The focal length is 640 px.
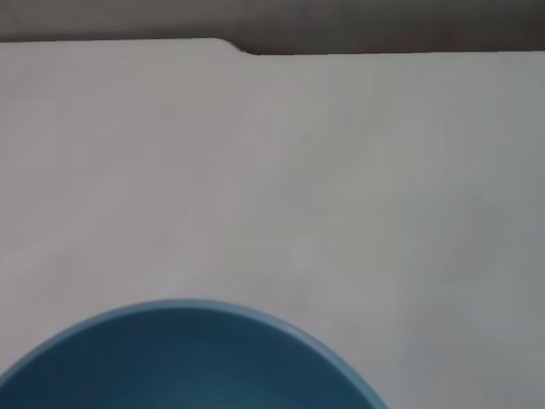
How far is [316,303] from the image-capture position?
346 mm

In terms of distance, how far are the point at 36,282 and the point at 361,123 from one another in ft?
0.80

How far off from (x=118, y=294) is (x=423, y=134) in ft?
0.71

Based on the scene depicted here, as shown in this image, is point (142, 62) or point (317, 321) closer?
point (317, 321)

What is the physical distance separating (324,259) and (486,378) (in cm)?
11.0

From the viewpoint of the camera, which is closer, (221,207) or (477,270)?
(477,270)

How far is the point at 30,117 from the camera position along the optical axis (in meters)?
0.58

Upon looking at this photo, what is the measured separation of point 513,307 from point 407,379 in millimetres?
61

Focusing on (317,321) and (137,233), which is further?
(137,233)

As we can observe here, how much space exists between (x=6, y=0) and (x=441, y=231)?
18.78 inches

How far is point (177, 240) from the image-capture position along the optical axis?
1.359ft

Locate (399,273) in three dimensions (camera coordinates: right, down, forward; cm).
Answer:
(6.8, 3.7, 34.1)

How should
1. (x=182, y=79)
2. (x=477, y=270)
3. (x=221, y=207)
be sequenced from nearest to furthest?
1. (x=477, y=270)
2. (x=221, y=207)
3. (x=182, y=79)

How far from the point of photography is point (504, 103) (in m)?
0.40

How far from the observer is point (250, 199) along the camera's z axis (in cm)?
41.7

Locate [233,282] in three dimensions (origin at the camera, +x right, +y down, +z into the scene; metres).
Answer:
(-0.023, 0.046, 0.376)

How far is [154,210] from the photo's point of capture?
44.1 cm

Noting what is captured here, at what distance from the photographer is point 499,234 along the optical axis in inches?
13.28

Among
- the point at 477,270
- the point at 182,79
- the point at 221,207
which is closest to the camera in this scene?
the point at 477,270

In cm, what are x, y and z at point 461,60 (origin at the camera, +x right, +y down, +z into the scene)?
(12.7, -9.7, 44.0)

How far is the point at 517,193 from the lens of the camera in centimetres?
35.1

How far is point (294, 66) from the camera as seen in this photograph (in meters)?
0.50

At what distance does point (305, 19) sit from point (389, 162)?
169mm
